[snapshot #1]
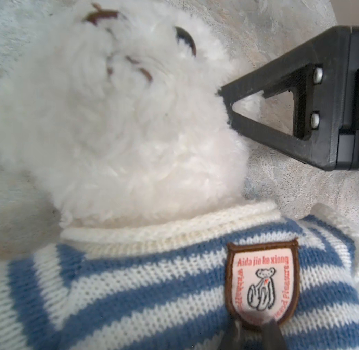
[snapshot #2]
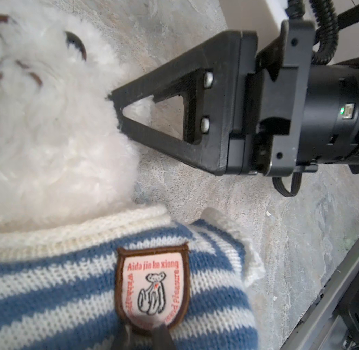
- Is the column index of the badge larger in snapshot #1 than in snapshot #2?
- yes
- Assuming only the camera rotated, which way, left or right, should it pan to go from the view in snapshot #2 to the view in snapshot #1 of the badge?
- left
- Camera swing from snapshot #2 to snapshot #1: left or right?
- left
